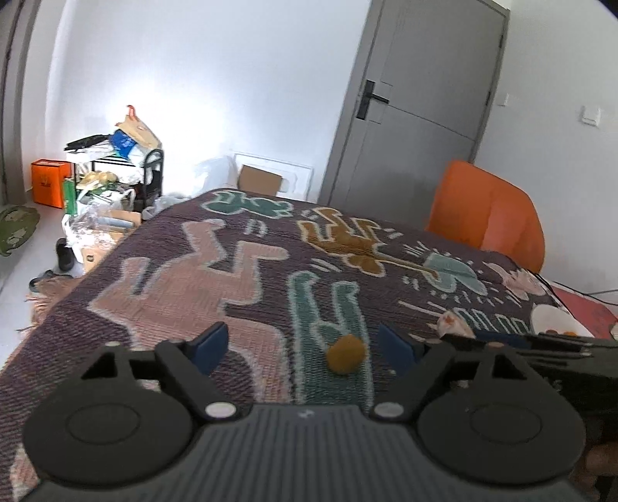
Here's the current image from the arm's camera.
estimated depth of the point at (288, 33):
122.0 cm
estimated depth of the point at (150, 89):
135.6 cm
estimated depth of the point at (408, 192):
166.0 cm
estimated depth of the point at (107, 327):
16.7 cm
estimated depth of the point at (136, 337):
17.2 cm
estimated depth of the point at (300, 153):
157.3 cm
